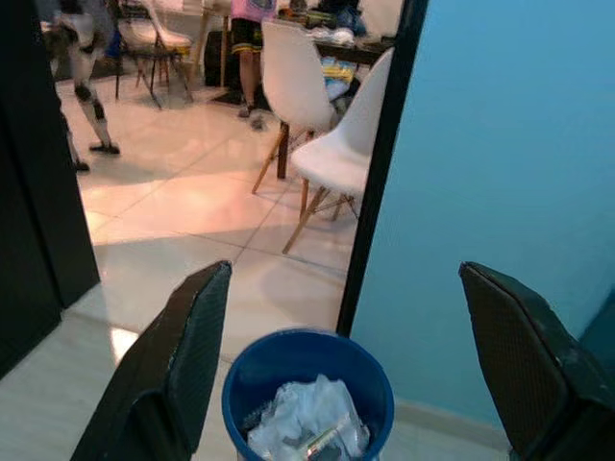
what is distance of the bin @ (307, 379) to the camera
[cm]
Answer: 85.1 centimeters
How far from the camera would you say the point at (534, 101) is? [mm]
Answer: 543 millimeters
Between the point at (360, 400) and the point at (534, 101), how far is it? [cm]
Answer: 60.9 centimeters
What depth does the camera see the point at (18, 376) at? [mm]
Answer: 911 millimeters
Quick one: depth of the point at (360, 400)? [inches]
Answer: 30.8 inches
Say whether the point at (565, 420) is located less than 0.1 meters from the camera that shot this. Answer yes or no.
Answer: yes
